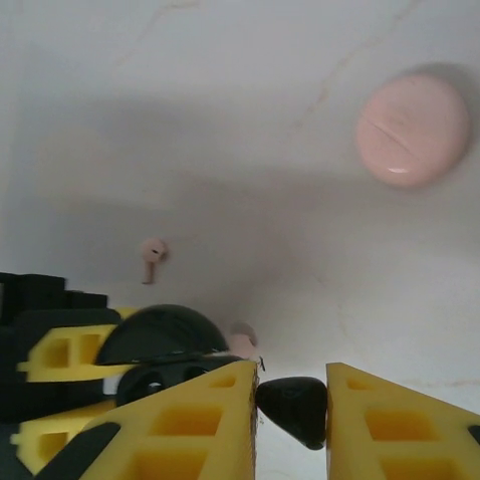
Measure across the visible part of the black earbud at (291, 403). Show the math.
Physical size ~ 1.2 cm
Edges: (291, 377), (291, 435)
Apparent size = 435 - 377 = 58 px
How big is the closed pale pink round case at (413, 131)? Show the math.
Physical size ~ 4.8 cm
Edges: (375, 92), (450, 168)
Apparent size = sqrt((450 - 375)**2 + (168 - 92)**2) = 107 px
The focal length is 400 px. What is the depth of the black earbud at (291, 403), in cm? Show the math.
Distance from the camera = focal length * physical size / apparent size = 400 * 1.2 / 58 = 8.3 cm
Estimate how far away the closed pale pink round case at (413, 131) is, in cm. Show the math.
Distance from the camera = focal length * physical size / apparent size = 400 * 4.8 / 107 = 17.9 cm
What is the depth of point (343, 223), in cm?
20.2
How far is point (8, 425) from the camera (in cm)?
13.9
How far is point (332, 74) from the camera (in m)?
0.21
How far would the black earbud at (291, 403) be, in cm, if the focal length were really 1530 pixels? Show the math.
Distance from the camera = focal length * physical size / apparent size = 1530 * 1.2 / 58 = 31.7 cm
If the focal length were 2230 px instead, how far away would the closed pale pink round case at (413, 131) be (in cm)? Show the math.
Distance from the camera = focal length * physical size / apparent size = 2230 * 4.8 / 107 = 100.0 cm
